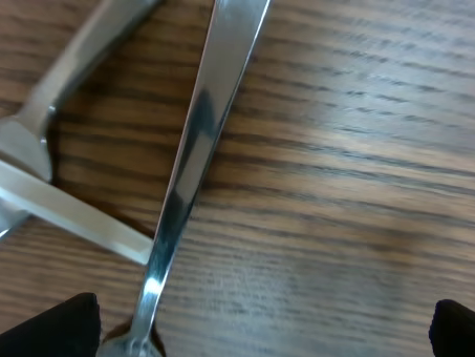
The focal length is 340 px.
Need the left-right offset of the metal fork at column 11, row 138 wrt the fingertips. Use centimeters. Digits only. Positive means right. -7.6
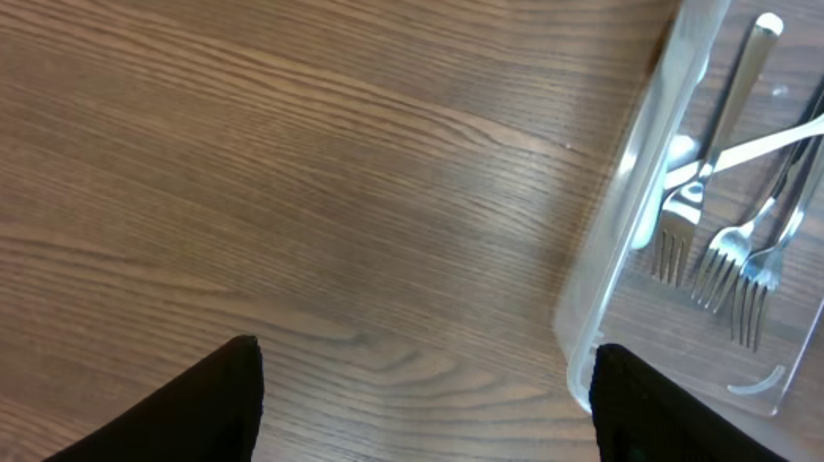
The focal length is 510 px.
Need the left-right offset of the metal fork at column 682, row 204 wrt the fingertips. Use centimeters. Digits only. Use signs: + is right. +16.8
